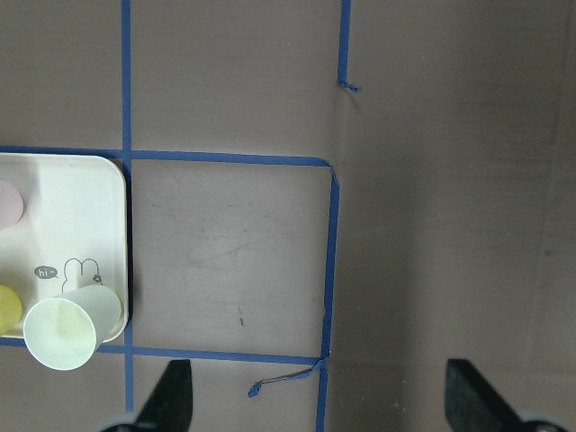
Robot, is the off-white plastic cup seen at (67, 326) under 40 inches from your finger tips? Yes.
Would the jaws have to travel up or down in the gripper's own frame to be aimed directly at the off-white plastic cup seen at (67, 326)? Down.
